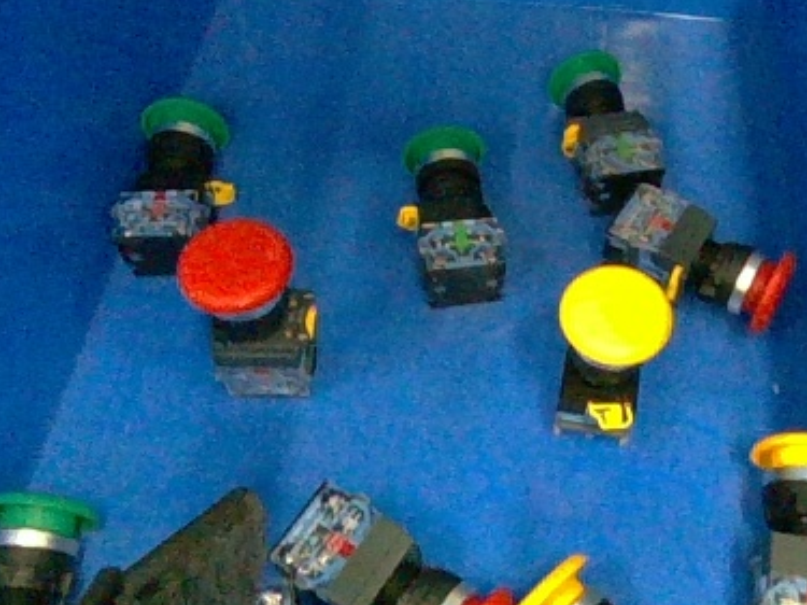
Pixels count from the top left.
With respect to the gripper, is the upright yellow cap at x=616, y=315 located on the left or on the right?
right
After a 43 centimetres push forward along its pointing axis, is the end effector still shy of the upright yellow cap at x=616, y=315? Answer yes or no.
No.
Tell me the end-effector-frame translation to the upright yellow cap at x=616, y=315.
Right 2.2 centimetres, down 7.8 centimetres, forward 19.0 centimetres.
